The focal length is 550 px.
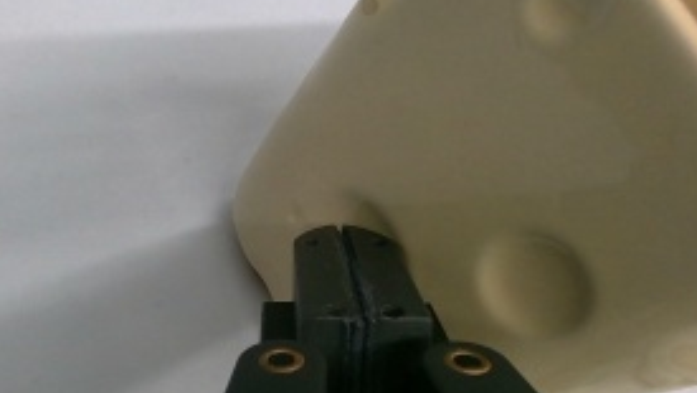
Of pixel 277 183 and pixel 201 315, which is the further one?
pixel 201 315

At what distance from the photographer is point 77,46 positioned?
15.5 cm

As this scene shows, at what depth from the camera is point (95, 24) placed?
6.39 inches

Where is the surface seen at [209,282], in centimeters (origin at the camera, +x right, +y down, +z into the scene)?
(-3.7, 2.3, 14.2)

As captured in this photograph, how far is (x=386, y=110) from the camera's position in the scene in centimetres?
8.6

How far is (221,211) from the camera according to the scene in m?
0.154

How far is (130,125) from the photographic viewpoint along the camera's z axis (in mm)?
152

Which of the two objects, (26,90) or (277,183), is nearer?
(277,183)

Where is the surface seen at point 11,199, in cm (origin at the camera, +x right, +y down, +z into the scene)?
(-8.2, 0.0, 12.6)

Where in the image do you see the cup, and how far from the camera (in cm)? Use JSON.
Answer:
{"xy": [563, 150], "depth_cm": 7.2}

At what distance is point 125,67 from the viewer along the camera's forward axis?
16.1 centimetres

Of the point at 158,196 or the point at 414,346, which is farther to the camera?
the point at 158,196

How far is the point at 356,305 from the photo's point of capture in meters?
0.079

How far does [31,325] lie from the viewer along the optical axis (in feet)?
0.377

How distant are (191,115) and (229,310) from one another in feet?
0.201

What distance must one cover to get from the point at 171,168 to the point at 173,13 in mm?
59

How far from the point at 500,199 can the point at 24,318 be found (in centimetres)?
10.4

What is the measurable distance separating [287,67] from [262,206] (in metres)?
0.083
